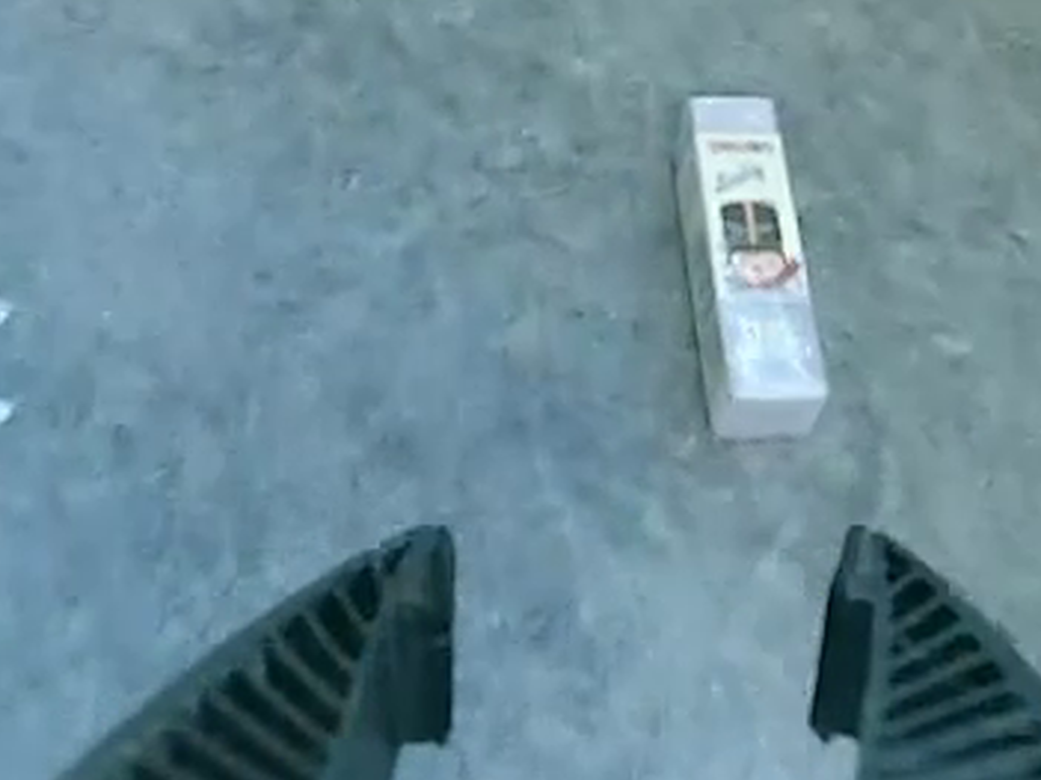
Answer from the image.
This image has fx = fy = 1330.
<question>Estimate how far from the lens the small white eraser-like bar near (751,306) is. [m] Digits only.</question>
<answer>0.222</answer>
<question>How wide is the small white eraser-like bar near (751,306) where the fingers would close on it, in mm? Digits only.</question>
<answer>20</answer>
